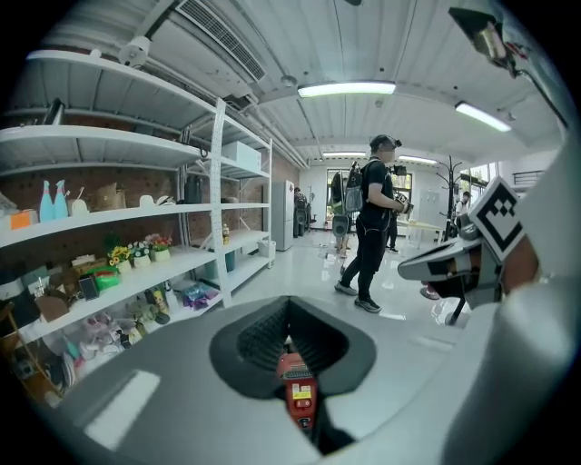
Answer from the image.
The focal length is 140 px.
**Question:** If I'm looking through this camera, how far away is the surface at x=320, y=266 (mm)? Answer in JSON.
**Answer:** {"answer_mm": 2290}

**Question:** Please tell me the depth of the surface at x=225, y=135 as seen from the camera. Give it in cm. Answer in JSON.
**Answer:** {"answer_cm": 131.6}

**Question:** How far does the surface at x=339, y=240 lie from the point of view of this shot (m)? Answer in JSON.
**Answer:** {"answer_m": 2.958}

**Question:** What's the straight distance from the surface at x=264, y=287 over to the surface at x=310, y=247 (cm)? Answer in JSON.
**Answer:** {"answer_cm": 190.7}

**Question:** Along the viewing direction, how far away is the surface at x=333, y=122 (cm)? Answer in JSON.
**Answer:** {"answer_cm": 244.9}

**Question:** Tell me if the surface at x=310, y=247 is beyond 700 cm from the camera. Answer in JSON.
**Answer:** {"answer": false}

